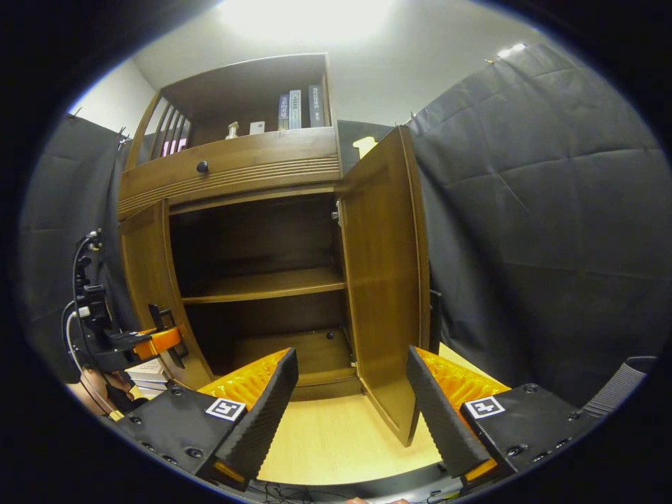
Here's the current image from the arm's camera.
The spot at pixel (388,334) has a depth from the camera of 27.3 centimetres.
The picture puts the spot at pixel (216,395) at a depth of 7.7 centimetres.
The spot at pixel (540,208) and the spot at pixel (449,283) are 61.0 centimetres apart.
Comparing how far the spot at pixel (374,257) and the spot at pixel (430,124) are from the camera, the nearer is the spot at pixel (374,257).
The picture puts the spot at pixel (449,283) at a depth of 98.1 centimetres.
